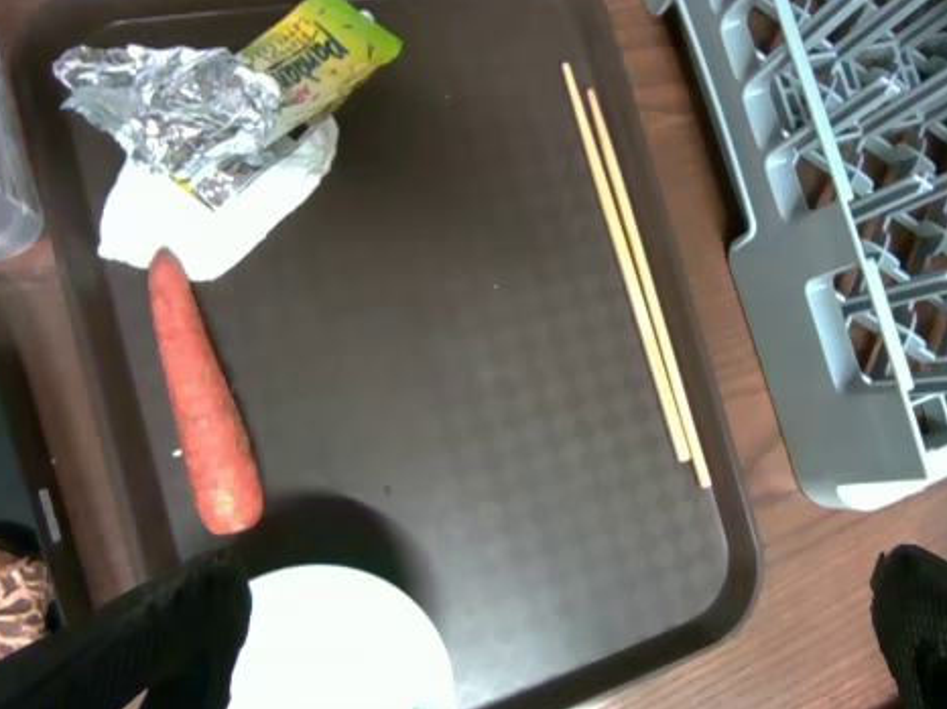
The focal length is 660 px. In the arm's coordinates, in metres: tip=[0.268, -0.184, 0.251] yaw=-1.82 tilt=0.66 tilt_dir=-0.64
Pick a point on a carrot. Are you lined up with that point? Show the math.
Carrot: at (222, 478)
Spot straight below the gripper: (416, 481)
Error right in the image: about -0.086 m
Error up in the image: about 0.003 m
Image right, in the arm's axes = (cos(yaw), sin(yaw)) = (cos(-1.82), sin(-1.82)) = (-0.247, -0.969)
Image up, in the arm's axes = (-sin(yaw), cos(yaw)) = (0.969, -0.247)
Move = error right * image right + error up * image up = -0.086 * (-0.247, -0.969) + 0.003 * (0.969, -0.247) = (0.024, 0.083) m
Target = tip + move = (0.268, -0.184) + (0.024, 0.083) = (0.292, -0.101) m
Length of the move = sqrt(0.024^2 + 0.083^2) = 0.086 m
Lined up (within 0.02 m)? 0.086 >= 0.02, so no
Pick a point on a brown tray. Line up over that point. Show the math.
Brown tray: at (421, 324)
Spot straight below the gripper: (416, 481)
Error right in the image: about -0.001 m
Error up in the image: about 0.082 m
Image right, in the arm's axes = (cos(yaw), sin(yaw)) = (cos(-1.82), sin(-1.82)) = (-0.247, -0.969)
Image up, in the arm's axes = (-sin(yaw), cos(yaw)) = (0.969, -0.247)
Move = error right * image right + error up * image up = -0.001 * (-0.247, -0.969) + 0.082 * (0.969, -0.247) = (0.080, -0.019) m
Target = tip + move = (0.268, -0.184) + (0.080, -0.019) = (0.348, -0.203) m
Length of the move = sqrt(0.080^2 + (-0.019)^2) = 0.082 m
Already lined up (within 0.02 m)? 0.082 >= 0.02, so no
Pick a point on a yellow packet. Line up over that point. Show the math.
Yellow packet: at (326, 45)
Spot straight below the gripper: (416, 481)
Error right in the image: about -0.057 m
Error up in the image: about 0.217 m
Image right, in the arm's axes = (cos(yaw), sin(yaw)) = (cos(-1.82), sin(-1.82)) = (-0.247, -0.969)
Image up, in the arm's axes = (-sin(yaw), cos(yaw)) = (0.969, -0.247)
Move = error right * image right + error up * image up = -0.057 * (-0.247, -0.969) + 0.217 * (0.969, -0.247) = (0.224, 0.002) m
Target = tip + move = (0.268, -0.184) + (0.224, 0.002) = (0.492, -0.182) m
Length of the move = sqrt(0.224^2 + 0.002^2) = 0.224 m
Already lined up (within 0.02 m)? 0.224 >= 0.02, so no
